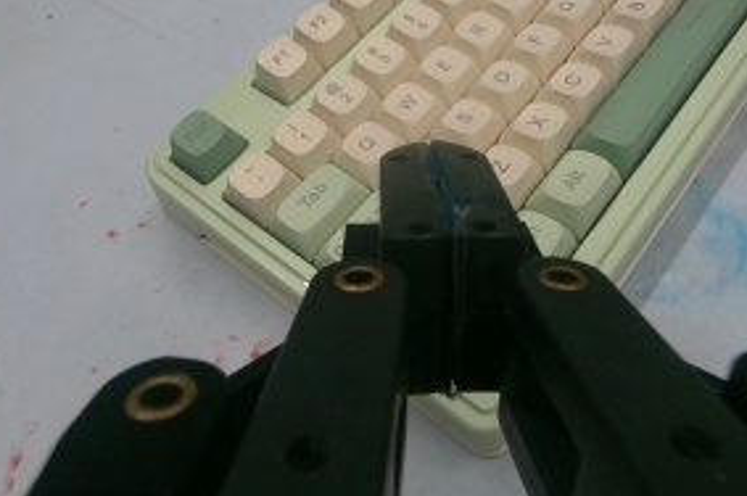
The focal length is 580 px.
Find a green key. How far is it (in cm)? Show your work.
Position in the image: (207, 143)
Edges: (181, 166), (224, 124)
Span in pixels = √((224 − 181)² + (166 − 124)²) = 60 px
True span ≈ 1.9 cm
Depth = focal length × true span ÷ span in pixels = 580 × 1.9 ÷ 60 = 18.4 cm
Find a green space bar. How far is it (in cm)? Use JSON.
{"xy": [621, 130], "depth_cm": 16.0}
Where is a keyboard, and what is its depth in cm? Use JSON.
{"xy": [555, 38], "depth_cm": 18.1}
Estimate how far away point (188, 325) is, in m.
0.187
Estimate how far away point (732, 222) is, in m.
0.169
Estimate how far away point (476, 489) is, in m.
0.145
